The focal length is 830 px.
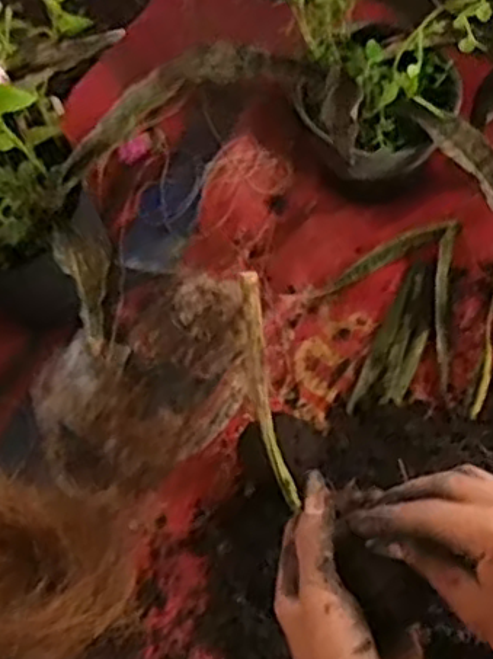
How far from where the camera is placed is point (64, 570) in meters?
0.603

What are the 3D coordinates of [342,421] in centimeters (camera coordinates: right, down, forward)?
(7.9, 7.6, 67.3)

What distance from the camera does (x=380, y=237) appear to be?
77.4cm

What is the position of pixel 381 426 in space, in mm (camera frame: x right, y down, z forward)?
(110, 80, 658)

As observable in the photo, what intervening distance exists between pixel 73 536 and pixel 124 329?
189mm

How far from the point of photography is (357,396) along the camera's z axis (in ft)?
2.206

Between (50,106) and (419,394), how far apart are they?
35.4cm

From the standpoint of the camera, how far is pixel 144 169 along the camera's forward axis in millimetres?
799

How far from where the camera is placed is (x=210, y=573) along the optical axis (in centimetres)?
63.3

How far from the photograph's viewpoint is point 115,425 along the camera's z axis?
2.224ft

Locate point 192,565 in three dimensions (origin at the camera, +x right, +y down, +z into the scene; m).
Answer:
(-0.040, 0.182, 0.634)

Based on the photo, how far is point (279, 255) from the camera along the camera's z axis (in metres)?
0.760

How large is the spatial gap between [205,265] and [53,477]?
217 mm

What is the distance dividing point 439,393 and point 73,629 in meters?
0.332

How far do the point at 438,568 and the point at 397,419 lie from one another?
293 mm

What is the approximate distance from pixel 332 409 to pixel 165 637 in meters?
0.219

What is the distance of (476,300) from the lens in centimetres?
71.2

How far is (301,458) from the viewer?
2.020 ft
